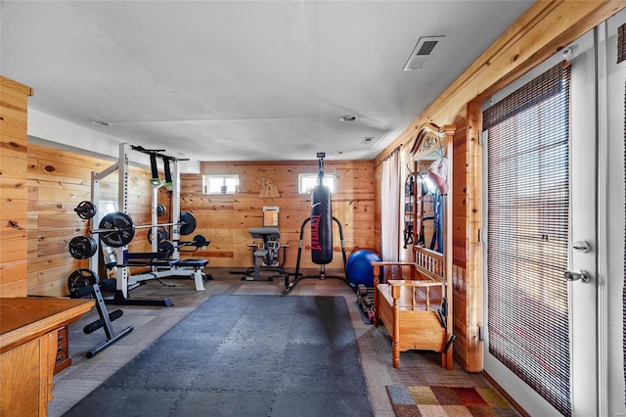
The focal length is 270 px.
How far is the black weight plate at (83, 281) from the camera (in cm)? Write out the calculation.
Opposite edges: (67, 282), (98, 282)
Actual size ≈ 30.6 cm
Apparent size = 98 - 67 = 31 px
Distance from the camera = focal length · actual size / apparent size = 270 · 30.6 / 31 = 266.5 cm
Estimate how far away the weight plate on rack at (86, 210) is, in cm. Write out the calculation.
Opposite edges: (79, 217), (93, 203)
Actual size ≈ 24.9 cm
Apparent size = √((93 - 79)² + (217 - 203)²) = 20 px
Distance from the camera = focal length · actual size / apparent size = 270 · 24.9 / 20 = 336.1 cm
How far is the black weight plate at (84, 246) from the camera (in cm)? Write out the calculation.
Opposite edges: (68, 248), (98, 248)
Actual size ≈ 31.1 cm
Apparent size = 98 - 68 = 30 px
Distance from the camera = focal length · actual size / apparent size = 270 · 31.1 / 30 = 279.9 cm
